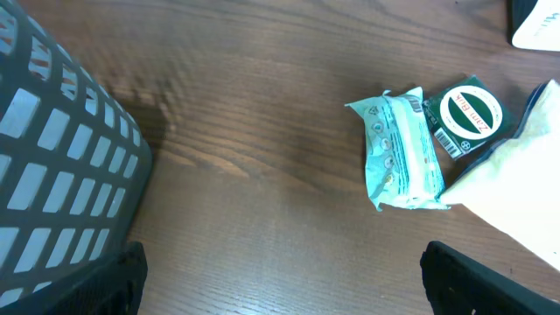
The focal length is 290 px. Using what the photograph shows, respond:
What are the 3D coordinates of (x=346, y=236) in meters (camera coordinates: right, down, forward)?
(0.061, 0.076, 0.274)

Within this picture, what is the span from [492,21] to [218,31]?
0.326 metres

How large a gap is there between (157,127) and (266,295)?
0.713 feet

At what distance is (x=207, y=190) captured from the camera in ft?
0.984

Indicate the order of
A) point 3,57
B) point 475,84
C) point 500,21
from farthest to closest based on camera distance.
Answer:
point 500,21 > point 475,84 > point 3,57

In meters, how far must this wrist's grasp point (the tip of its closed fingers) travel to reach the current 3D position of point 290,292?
0.192

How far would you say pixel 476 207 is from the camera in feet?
0.883

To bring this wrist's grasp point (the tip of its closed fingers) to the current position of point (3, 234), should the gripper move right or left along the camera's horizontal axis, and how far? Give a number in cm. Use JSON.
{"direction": "left", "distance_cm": 14.5}

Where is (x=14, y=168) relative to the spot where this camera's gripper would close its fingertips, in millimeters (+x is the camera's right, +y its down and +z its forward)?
(-138, -28, 50)

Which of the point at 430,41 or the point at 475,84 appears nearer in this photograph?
the point at 475,84

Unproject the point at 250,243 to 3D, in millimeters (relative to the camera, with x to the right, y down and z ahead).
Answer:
(-32, 84, 280)

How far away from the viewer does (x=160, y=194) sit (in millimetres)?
304

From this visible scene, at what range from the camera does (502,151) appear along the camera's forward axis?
24.6 cm

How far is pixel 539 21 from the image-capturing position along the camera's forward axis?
0.279 metres

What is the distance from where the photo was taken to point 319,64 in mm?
330

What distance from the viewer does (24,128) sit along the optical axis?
14.6 cm

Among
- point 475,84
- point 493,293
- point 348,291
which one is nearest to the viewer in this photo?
point 493,293

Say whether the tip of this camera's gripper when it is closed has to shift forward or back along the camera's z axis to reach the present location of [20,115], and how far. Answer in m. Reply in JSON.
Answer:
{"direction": "forward", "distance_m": 0.047}

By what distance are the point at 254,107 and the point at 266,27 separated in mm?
110

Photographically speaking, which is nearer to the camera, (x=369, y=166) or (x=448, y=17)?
(x=369, y=166)

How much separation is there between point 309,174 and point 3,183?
227mm

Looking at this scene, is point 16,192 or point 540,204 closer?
point 16,192

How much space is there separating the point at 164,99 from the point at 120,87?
0.205 feet

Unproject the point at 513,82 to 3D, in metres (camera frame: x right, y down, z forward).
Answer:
(0.248, -0.081, 0.303)

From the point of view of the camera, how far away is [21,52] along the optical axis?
0.142 meters

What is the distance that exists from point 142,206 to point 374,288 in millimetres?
247

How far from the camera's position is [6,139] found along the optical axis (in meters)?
0.138
